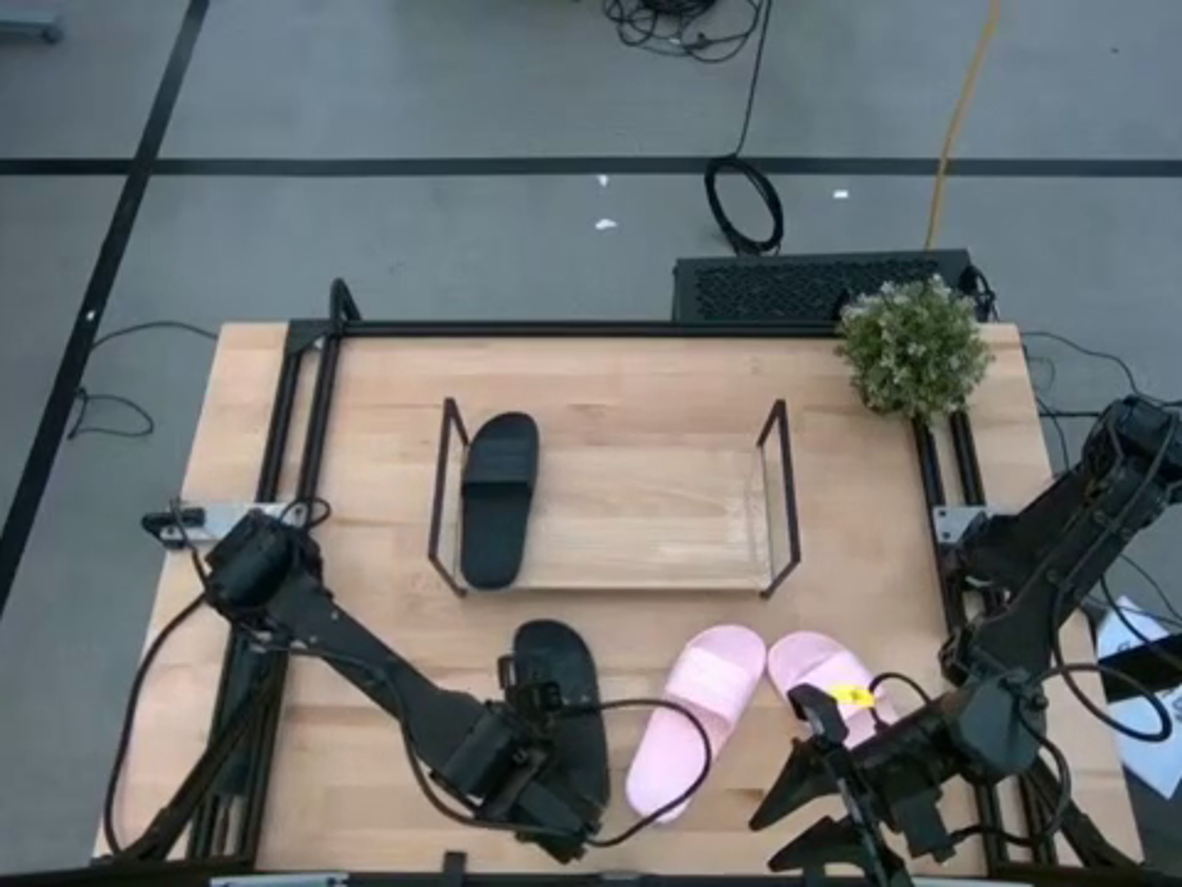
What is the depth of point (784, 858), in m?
0.603
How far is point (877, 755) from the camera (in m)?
0.604
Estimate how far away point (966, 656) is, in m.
0.649
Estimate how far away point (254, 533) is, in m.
0.692
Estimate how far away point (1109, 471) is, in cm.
64.0
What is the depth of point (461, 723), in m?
0.619
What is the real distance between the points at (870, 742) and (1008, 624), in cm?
15.2
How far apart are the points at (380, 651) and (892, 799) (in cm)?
40.0
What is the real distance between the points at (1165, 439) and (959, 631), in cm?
24.2
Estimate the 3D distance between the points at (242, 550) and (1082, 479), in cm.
77.8
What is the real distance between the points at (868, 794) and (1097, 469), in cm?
33.7
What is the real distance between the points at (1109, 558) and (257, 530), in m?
0.718
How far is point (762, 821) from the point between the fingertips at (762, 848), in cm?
2.4
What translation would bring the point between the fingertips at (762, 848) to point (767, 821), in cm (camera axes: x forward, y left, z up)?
-0.5, -0.3, 2.3
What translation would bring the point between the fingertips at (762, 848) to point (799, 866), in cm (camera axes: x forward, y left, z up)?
-0.3, -2.8, -1.2
